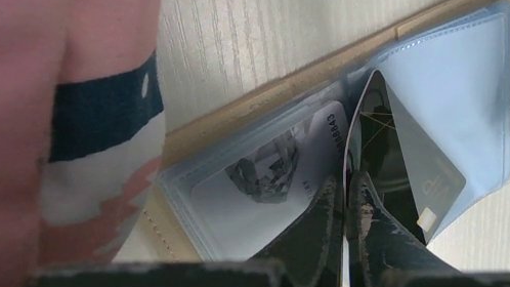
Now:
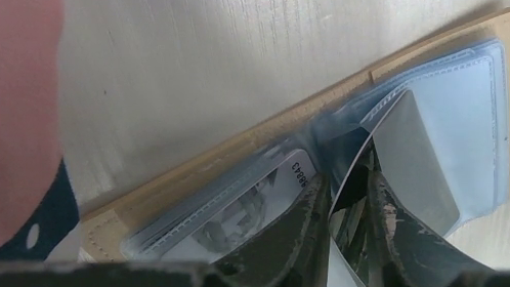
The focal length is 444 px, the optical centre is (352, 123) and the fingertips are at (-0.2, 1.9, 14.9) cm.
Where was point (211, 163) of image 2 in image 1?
[249, 108]
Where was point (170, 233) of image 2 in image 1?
[204, 165]
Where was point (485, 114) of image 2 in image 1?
[494, 77]
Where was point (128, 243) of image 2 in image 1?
[164, 174]
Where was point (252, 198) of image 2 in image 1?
[286, 142]
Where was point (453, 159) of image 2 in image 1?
[466, 125]
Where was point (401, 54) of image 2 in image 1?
[422, 14]
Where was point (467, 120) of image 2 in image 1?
[478, 83]
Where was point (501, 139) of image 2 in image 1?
[508, 106]
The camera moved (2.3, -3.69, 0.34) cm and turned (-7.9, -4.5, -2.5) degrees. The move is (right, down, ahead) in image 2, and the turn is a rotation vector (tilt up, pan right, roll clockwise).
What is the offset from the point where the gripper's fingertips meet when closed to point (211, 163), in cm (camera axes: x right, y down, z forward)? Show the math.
In image 1: (249, 108)
Lens distortion: small
With the camera's turn undone = (249, 108) rotated by (7.9, 4.5, 2.5) degrees = (286, 43)
Shift in y = 43 - 163 = -120 px
Pixels from centre = 43 - 123 = -80 px
Depth = (focal length · move down - pixels from centre · move ahead) / shift = (444 · (-3.69) - (-80) · 0.34) / (-120) = (-1638.36 - (-27.2)) / (-120) = -1611.16 / (-120) = 13.4 cm
Right of the camera = (x - centre x) · depth / focal length = (211 - 352) · 13.4 / 444 = -4.3 cm
Down from the camera = (y - centre y) · depth / focal length = (163 - 123) · 13.4 / 444 = 1.2 cm
From the fingertips = (right, down, depth) - fingertips = (-4.3, 1.2, 13.4) - (-0.2, 1.9, 14.9) = (-4.1, -0.7, -1.5) cm
Is that point where the fingertips would close? maybe
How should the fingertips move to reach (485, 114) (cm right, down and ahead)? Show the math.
In image 1: (494, 77)
Lens distortion: small
With the camera's turn undone = (494, 77) rotated by (7.9, 4.5, 2.5) degrees = (541, 19)
Shift in y = 19 - 114 = -95 px
Pixels from centre = 19 - 123 = -104 px
Depth = (focal length · move down - pixels from centre · move ahead) / shift = (444 · (-3.69) - (-104) · 0.34) / (-95) = (-1638.36 - (-35.36)) / (-95) = -1603 / (-95) = 16.9 cm
Right of the camera = (x - centre x) · depth / focal length = (485 - 352) · 16.9 / 444 = 5.1 cm
Down from the camera = (y - centre y) · depth / focal length = (114 - 123) · 16.9 / 444 = -0.3 cm
From the fingertips = (right, down, depth) - fingertips = (5.1, -0.3, 16.9) - (-0.2, 1.9, 14.9) = (5.3, -2.2, 2.0) cm
Is that point where the fingertips would close? no
